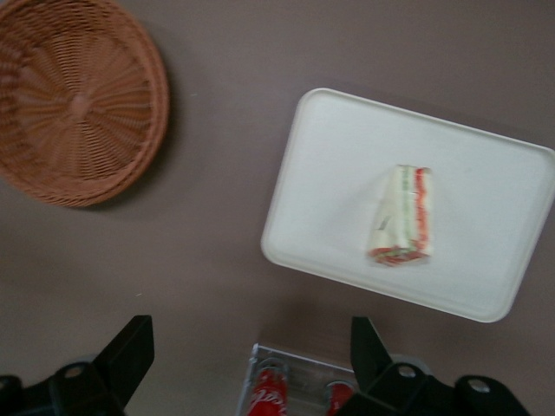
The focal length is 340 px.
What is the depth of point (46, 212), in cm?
54.0
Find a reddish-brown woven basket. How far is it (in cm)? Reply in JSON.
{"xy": [83, 82], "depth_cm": 50.0}
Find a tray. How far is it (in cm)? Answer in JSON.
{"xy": [494, 179], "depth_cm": 47.4}
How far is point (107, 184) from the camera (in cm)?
48.5
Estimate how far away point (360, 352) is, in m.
0.129
